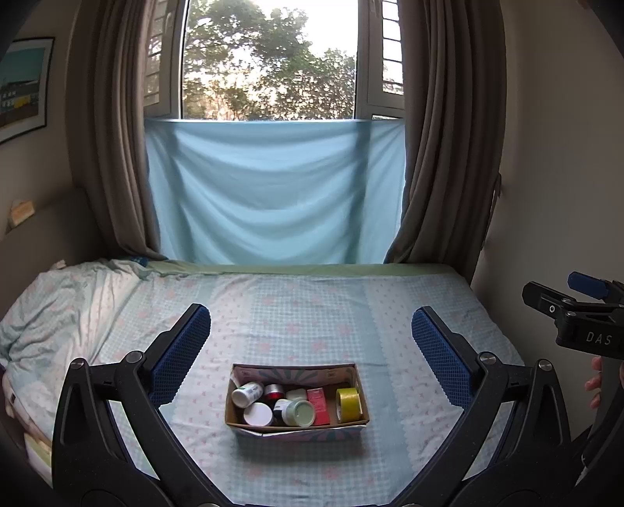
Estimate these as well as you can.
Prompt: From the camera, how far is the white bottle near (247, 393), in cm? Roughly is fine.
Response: 45 centimetres

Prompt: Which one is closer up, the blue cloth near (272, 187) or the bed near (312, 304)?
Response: The bed

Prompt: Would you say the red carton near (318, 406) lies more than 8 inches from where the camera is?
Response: Yep

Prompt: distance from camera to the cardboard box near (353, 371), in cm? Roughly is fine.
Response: 53 centimetres

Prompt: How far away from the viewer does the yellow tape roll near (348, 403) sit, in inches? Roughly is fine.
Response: 17 inches

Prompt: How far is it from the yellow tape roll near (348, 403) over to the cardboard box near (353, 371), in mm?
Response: 101 millimetres

